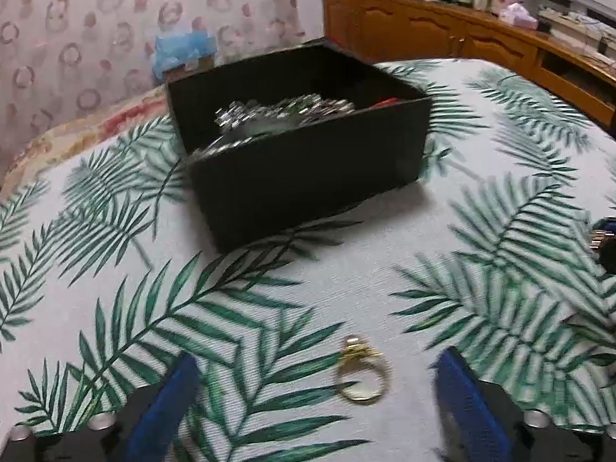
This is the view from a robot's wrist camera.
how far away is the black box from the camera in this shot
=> 15.0 centimetres
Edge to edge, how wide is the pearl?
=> 2.2 centimetres
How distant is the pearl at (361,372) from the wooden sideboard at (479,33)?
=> 150.3 centimetres
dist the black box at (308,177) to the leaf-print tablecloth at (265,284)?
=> 5.3 centimetres
